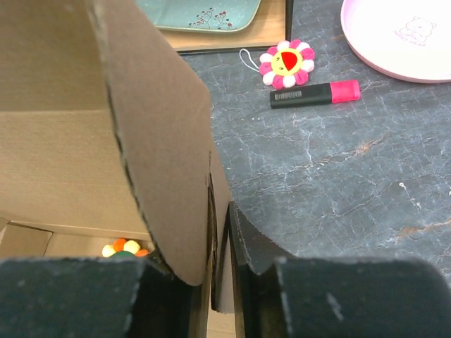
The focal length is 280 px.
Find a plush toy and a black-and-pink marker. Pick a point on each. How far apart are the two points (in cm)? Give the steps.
Plush toy: at (122, 248), depth ≈ 30.5 cm
Black-and-pink marker: at (345, 91), depth ≈ 32.6 cm
Difference in the image plane ≈ 31.5 cm
Depth difference = 32.6 - 30.5 = 2.1 cm
Distance = √(difference in the image plane² + depth difference²) = √(31.5² + 2.1²) = 31.6 cm
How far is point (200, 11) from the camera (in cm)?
40.1
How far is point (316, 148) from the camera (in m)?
0.324
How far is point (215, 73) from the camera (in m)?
0.387
